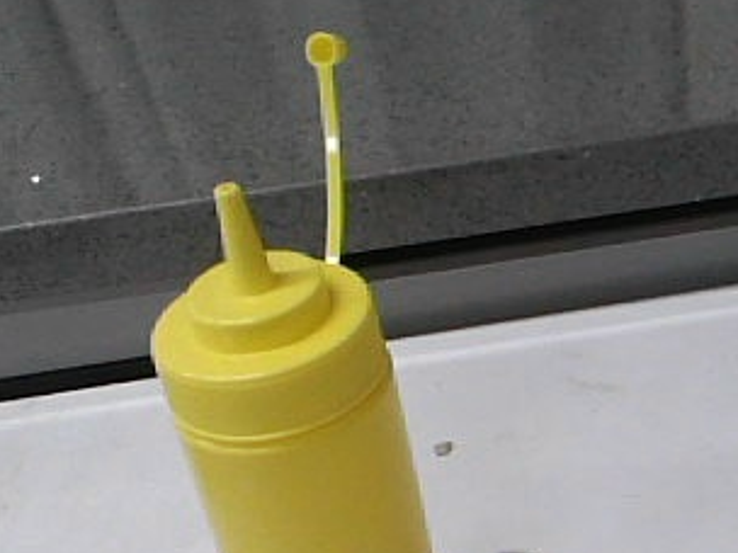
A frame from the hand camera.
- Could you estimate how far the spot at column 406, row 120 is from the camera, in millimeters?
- About 603 millimeters
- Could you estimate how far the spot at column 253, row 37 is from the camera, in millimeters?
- About 748 millimeters
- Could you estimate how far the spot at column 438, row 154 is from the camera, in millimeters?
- About 564 millimeters
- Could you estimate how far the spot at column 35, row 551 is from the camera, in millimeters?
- About 518 millimeters
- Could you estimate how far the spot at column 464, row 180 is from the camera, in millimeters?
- About 553 millimeters
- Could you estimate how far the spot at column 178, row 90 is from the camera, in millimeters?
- About 690 millimeters
